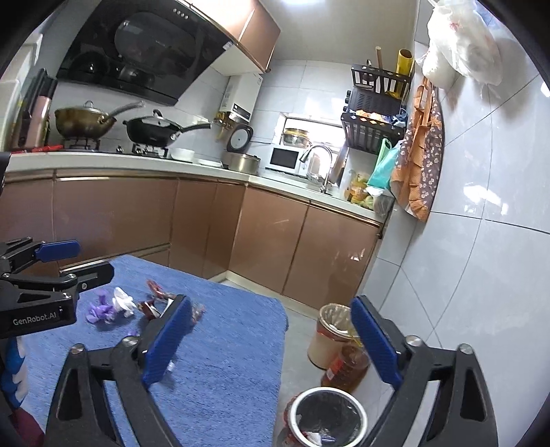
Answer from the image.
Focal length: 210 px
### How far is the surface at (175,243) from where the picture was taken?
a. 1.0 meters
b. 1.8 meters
a. 1.0 meters

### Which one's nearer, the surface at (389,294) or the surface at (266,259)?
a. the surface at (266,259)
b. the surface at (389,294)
b. the surface at (389,294)

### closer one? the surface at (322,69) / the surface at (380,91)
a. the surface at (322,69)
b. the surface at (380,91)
b. the surface at (380,91)

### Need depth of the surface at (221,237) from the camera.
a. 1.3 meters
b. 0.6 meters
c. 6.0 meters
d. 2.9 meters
a. 1.3 meters

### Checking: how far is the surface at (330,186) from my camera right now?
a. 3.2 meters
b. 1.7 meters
b. 1.7 meters

